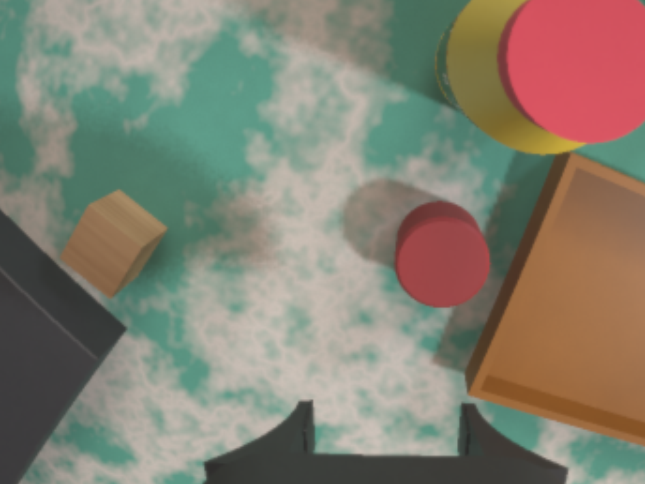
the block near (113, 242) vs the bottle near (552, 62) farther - The block
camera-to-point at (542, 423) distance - 0.257 m
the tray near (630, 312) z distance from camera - 0.233 m
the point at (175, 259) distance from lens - 0.258 m
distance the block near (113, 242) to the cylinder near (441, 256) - 0.125 m
